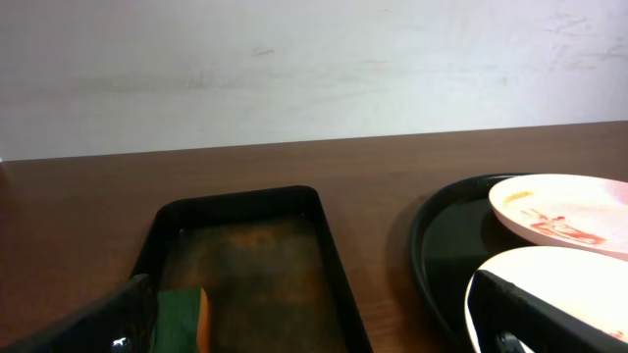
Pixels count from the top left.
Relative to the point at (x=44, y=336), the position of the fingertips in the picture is higher.
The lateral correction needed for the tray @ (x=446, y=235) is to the right.
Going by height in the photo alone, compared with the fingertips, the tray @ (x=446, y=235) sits higher.
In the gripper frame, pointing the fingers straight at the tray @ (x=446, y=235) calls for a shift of 0.153 metres to the right and 0.151 metres down.
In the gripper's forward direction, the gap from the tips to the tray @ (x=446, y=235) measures 0.231 metres.
